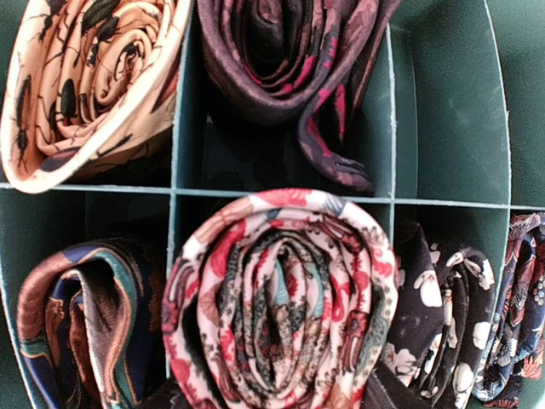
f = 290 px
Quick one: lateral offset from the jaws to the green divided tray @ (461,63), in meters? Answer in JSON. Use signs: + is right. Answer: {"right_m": 0.088}
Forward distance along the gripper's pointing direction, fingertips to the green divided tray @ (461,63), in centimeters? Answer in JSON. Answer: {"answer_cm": 6.5}
